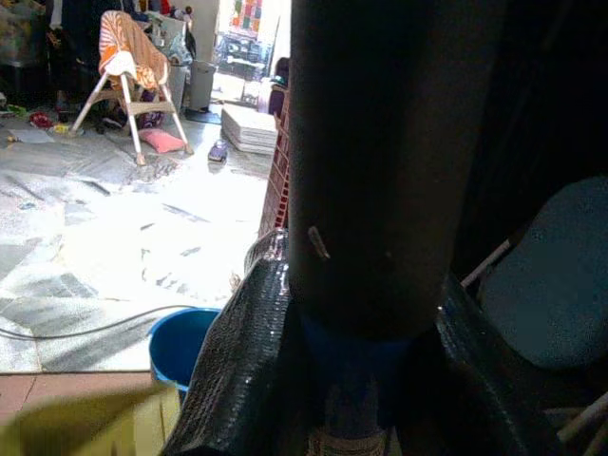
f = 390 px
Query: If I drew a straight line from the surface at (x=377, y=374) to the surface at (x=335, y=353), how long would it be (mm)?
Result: 8 millimeters.
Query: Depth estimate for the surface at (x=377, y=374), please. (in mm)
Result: 63 millimeters.
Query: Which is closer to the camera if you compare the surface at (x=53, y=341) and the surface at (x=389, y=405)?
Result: The surface at (x=389, y=405).
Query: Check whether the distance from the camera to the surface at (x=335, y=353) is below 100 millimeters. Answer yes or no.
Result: Yes.
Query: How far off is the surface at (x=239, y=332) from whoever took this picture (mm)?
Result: 59 millimeters.
